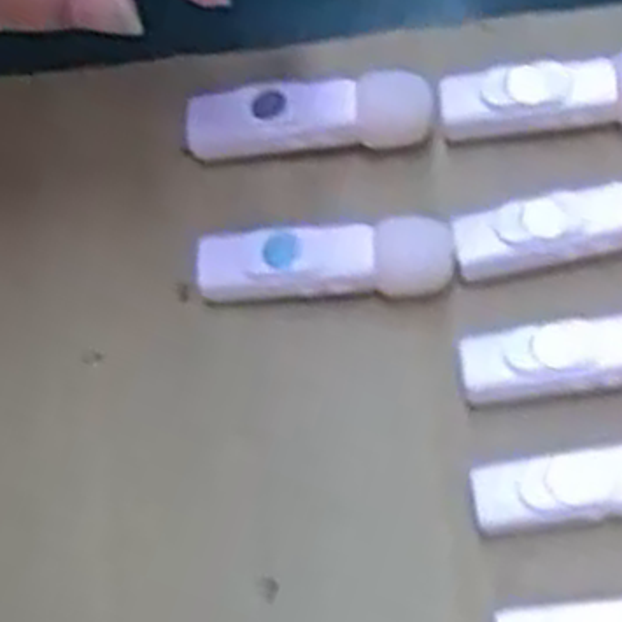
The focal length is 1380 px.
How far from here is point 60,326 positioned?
1.193 feet

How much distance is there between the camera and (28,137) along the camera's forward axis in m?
0.385

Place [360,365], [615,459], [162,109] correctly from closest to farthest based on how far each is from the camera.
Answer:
1. [615,459]
2. [360,365]
3. [162,109]

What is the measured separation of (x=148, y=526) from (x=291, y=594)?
4.0 centimetres

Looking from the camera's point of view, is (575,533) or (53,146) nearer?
(575,533)

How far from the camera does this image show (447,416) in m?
0.343

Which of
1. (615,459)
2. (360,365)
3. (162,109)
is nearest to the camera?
(615,459)

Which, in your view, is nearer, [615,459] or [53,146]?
[615,459]

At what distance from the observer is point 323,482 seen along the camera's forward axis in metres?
0.341

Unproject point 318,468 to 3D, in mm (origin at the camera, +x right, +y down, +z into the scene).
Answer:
(2, 39, 343)

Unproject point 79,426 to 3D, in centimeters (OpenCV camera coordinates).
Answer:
(-5.9, 2.9, 35.3)

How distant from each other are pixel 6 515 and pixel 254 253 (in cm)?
9.0

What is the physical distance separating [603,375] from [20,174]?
16.7cm

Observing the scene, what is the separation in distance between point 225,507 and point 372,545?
3.8 centimetres

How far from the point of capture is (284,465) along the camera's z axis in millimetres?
344

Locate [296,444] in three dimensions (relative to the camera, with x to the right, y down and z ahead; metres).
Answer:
(-0.003, 0.033, 0.346)

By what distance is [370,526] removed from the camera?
33.5 cm

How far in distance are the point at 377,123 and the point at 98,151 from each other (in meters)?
0.078

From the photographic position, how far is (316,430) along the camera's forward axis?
34.6cm

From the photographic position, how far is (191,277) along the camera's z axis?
14.38 inches

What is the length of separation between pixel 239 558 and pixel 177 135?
0.390 feet

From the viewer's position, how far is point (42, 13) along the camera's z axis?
29.5 cm

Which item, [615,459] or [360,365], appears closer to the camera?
[615,459]
